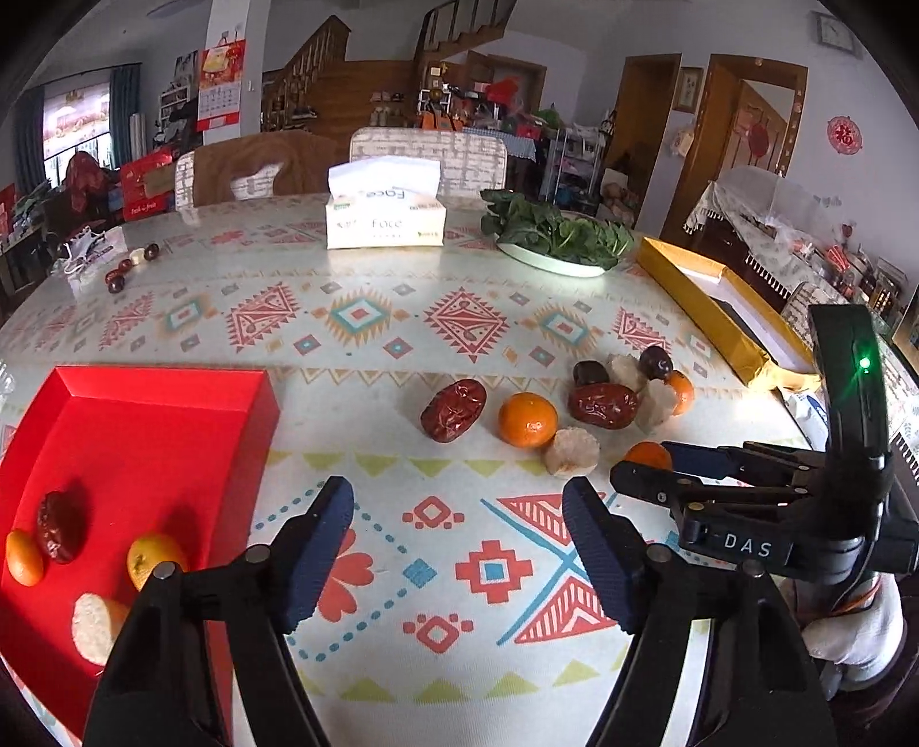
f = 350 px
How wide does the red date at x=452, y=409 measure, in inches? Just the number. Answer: 1.0
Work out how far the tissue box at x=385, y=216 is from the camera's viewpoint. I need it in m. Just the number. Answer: 0.358
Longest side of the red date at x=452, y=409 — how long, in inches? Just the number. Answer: 1.8
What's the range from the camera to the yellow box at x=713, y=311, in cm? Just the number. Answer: 34.1
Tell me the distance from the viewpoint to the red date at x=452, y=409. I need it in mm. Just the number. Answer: 192
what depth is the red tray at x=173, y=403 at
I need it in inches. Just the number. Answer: 7.1
